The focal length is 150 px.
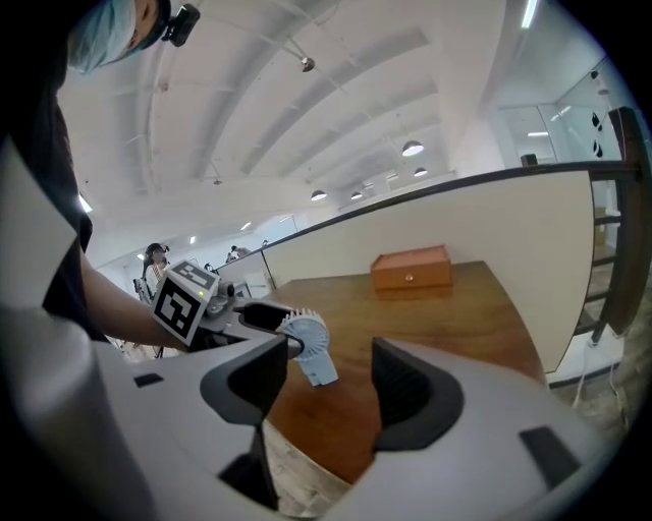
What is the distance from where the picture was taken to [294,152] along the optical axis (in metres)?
3.492

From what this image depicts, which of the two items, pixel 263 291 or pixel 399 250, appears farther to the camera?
pixel 263 291

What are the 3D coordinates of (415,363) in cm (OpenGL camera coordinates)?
(4.4, -5.2, -6.2)

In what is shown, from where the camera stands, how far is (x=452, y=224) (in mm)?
420

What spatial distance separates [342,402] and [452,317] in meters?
0.262

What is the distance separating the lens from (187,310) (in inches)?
5.07

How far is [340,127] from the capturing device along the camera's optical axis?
3054 millimetres

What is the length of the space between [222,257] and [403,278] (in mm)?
4629

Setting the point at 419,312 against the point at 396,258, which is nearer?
the point at 419,312

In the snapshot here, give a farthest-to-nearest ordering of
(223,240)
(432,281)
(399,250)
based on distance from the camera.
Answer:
(223,240), (399,250), (432,281)

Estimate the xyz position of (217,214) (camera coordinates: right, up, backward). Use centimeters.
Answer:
(-271.9, 113.4, -324.0)

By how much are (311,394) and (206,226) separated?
418.7cm

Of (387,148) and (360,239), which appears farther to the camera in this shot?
(387,148)

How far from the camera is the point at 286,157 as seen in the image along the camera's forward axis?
357.9 cm

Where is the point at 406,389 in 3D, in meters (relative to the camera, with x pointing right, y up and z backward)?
(0.041, -0.067, -0.060)

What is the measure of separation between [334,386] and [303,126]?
4124 millimetres

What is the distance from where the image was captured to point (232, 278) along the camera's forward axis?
1738 mm

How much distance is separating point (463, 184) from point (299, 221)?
201.50 inches

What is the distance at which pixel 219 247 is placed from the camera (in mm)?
3767

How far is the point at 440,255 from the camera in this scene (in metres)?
0.394

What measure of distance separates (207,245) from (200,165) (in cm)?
206.0

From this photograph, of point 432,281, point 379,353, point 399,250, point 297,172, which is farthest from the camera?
point 297,172

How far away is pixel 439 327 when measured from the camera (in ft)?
0.815
